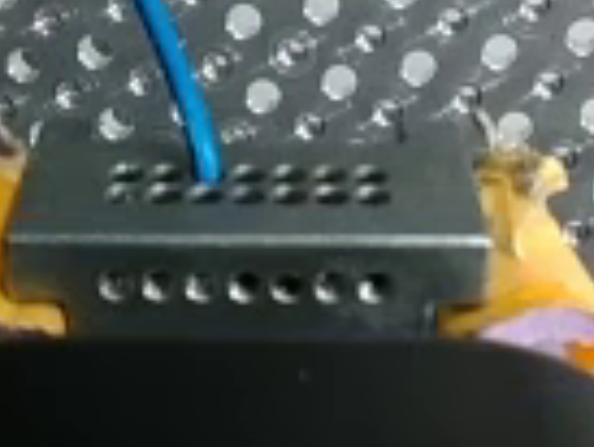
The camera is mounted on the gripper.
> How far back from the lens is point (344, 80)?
About 325 millimetres.
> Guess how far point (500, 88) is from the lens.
About 321 millimetres.
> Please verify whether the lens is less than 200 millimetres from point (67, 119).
No
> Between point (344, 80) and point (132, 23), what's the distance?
About 56 millimetres apart.
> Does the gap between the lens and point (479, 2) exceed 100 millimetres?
Yes
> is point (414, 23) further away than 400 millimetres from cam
No
